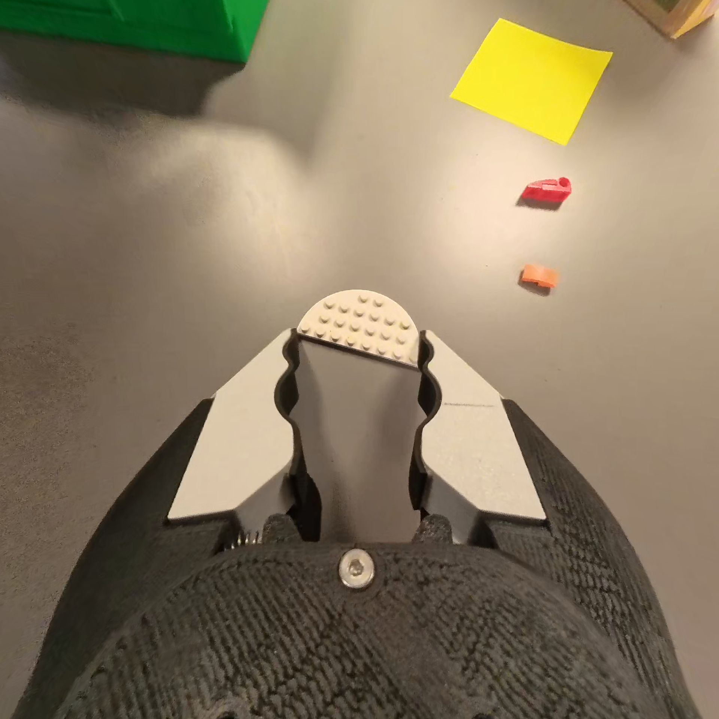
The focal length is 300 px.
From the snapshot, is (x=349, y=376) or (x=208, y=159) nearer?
(x=349, y=376)

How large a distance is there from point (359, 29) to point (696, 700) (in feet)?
1.280

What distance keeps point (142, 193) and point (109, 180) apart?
2.3 cm

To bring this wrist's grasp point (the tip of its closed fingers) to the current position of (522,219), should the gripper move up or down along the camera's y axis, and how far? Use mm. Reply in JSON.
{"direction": "up", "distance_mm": 66}

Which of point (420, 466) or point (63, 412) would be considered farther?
point (63, 412)

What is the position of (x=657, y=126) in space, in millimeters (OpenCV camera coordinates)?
(183, -143, 185)

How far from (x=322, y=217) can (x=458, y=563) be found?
170 millimetres

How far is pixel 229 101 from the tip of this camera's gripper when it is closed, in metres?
0.172

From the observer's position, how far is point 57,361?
0.151 m

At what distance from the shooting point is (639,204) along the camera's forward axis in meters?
0.173

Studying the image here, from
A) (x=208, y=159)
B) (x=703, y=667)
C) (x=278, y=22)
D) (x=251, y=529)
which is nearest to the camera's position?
(x=251, y=529)

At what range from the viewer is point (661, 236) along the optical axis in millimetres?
168

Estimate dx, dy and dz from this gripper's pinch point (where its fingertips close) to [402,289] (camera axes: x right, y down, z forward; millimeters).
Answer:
(23, -24, 7)

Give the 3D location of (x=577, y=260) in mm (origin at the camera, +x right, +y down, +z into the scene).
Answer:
(119, -54, 165)

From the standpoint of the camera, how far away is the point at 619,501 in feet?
0.451

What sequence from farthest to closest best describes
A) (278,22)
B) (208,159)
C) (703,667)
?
(278,22) → (208,159) → (703,667)

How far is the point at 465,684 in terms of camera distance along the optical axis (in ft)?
0.128

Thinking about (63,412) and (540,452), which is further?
(63,412)

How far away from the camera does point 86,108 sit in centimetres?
18.6

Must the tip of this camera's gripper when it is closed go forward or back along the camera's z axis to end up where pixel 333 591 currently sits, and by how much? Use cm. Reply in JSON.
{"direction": "back", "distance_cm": 10.6}

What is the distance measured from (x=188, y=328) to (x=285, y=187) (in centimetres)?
9.7

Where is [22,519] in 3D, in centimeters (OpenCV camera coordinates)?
(-15.1, 7.2, 13.5)

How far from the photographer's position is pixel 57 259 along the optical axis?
163 mm

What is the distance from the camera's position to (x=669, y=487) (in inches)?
5.46

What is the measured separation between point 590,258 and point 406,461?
14.9 centimetres

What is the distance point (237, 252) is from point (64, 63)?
182 mm

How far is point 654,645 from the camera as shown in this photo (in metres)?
0.045
